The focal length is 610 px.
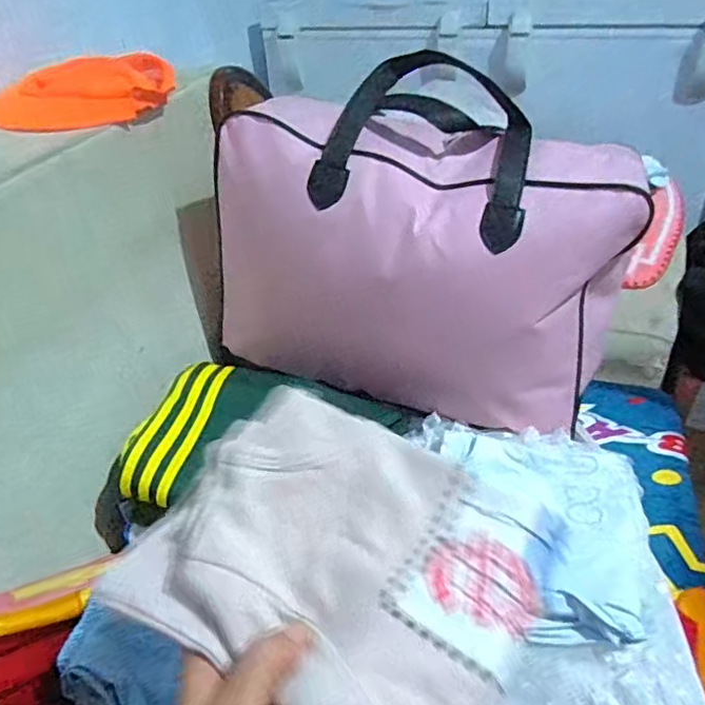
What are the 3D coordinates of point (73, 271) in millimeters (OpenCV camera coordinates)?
(-295, -84, 651)

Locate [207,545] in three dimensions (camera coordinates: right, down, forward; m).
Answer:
(-0.077, 0.103, 0.318)

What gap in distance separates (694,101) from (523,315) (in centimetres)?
87.3

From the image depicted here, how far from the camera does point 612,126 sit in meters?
1.32

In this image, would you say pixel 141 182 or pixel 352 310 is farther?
pixel 141 182

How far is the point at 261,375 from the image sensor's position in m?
0.73

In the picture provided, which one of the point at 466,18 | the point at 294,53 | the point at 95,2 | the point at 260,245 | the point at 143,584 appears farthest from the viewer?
the point at 294,53

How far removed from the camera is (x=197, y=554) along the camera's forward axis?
1.034 ft

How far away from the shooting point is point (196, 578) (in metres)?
0.31

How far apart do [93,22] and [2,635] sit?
93.1cm

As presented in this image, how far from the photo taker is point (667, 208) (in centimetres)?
100.7

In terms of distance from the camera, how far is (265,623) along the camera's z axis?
0.970 feet

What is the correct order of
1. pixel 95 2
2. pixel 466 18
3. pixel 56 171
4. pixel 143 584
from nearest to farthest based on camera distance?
pixel 143 584
pixel 56 171
pixel 95 2
pixel 466 18

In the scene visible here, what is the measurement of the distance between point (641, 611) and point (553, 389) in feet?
0.82

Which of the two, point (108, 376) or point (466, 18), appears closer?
point (108, 376)

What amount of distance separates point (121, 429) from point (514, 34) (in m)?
1.09

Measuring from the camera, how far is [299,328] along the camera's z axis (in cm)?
72.2

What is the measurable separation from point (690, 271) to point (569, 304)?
1.253 ft

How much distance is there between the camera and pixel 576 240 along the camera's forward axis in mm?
618

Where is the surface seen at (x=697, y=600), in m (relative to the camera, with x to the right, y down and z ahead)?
(0.385, 0.278, 0.662)

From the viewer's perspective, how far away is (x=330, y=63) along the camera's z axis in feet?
4.63

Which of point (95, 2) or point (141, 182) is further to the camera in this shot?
point (95, 2)

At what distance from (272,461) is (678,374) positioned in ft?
2.67
